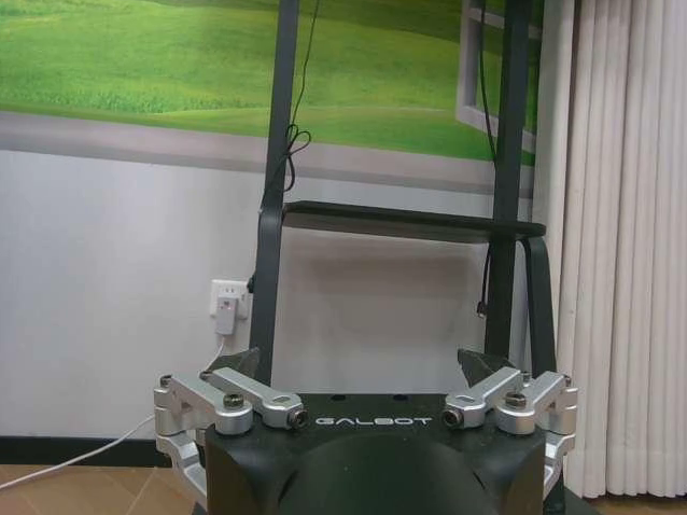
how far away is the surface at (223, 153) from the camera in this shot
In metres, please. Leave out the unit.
0.974
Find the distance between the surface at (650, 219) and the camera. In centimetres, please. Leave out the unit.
95.7
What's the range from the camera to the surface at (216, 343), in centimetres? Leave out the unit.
96.7
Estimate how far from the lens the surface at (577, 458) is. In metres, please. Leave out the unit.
0.919
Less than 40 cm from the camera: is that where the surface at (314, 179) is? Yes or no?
No
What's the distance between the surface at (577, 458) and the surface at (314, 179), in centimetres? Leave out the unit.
85.8
